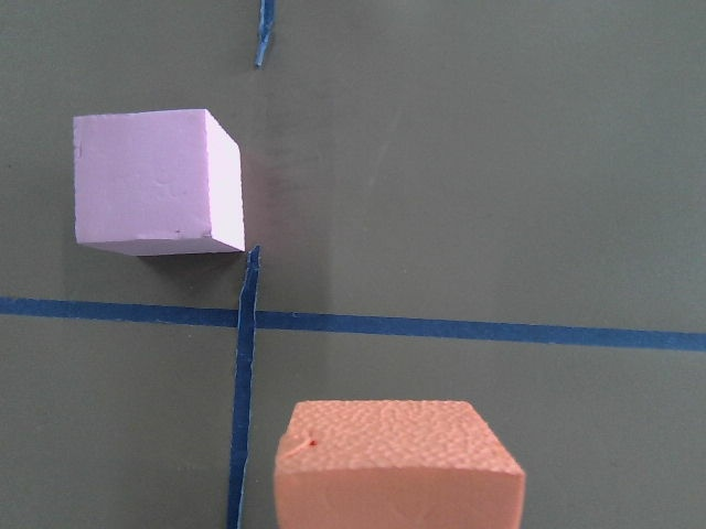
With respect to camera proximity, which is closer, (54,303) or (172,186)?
(172,186)

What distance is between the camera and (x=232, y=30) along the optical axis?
29.8cm

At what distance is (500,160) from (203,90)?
0.175 m

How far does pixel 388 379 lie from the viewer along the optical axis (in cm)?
28.1

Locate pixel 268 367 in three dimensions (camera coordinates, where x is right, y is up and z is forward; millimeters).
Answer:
(-47, -56, 283)

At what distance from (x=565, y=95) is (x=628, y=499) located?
8.88 inches

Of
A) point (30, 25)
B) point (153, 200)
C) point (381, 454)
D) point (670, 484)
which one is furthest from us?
point (30, 25)

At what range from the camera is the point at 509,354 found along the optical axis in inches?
11.07

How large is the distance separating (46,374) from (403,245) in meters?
0.212

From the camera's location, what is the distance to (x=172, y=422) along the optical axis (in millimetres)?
282

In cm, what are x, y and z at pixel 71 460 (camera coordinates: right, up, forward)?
(-15.5, -10.7, 28.1)

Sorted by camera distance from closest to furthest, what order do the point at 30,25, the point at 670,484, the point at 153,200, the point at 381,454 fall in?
1. the point at 381,454
2. the point at 153,200
3. the point at 670,484
4. the point at 30,25

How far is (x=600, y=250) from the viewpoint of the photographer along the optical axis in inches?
11.21

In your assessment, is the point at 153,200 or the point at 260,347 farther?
the point at 260,347

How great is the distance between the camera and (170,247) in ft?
0.837

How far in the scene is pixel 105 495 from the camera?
279 millimetres

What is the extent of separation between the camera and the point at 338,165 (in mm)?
291

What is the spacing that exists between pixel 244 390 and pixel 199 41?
203 mm

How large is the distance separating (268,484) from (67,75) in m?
0.261

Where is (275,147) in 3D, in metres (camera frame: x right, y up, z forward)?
(-0.044, 0.069, 0.293)

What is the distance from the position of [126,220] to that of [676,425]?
0.988 feet

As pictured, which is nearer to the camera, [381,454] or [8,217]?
[381,454]

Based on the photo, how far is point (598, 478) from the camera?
0.275 metres
